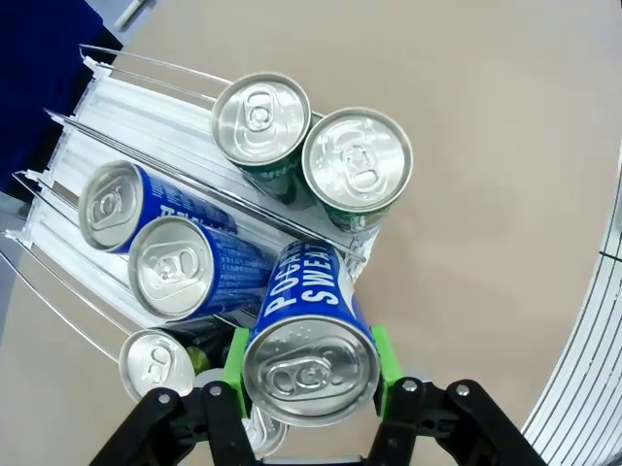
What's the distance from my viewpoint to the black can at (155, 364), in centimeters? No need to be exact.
Looks like 18 centimeters.
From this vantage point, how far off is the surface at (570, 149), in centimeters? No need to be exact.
Roughly 29 centimeters from the viewpoint.
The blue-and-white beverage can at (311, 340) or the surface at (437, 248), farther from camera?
I think the surface at (437, 248).
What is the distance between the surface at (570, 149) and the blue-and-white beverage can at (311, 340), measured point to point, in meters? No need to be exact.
Approximately 0.35 meters.
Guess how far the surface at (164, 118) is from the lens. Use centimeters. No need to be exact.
Estimated at 32 centimeters.
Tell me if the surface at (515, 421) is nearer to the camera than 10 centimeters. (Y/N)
N.
